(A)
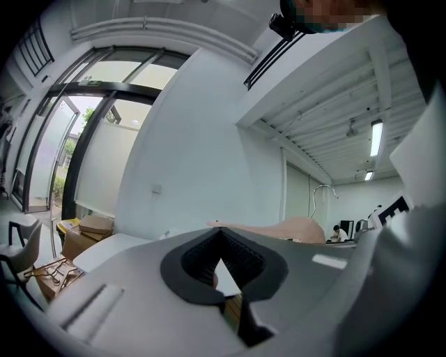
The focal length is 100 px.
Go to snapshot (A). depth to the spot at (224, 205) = 124 cm.
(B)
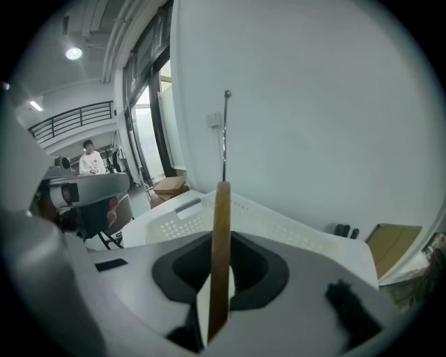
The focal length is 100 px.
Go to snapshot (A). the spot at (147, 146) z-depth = 97 cm.
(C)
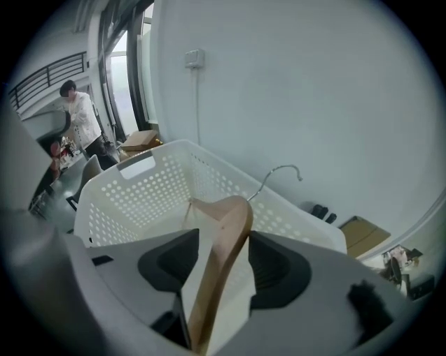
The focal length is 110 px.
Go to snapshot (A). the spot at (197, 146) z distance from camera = 121 cm.
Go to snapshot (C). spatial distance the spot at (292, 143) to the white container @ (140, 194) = 55 cm.
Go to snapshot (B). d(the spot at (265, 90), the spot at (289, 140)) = 26 cm.
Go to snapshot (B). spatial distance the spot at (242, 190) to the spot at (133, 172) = 380 cm.
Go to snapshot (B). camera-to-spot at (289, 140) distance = 42 cm.
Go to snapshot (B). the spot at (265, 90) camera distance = 38 cm.
